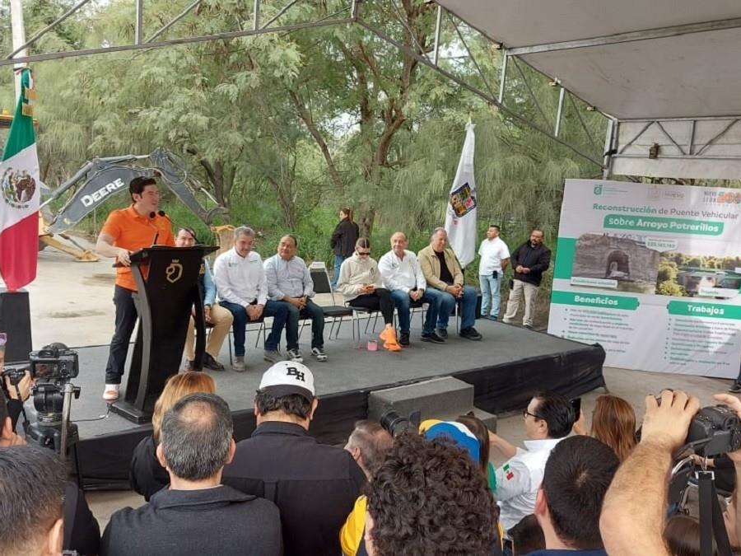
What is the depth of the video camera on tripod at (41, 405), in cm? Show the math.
Edge pixels: (61, 343), (61, 454)
Physical span ≈ 38.6 cm
Span in the image = 454 − 343 = 111 px
Focal length ≈ 690 px
Depth = focal length × physical span ÷ span in the image = 690 × 38.6 ÷ 111 = 239.9 cm
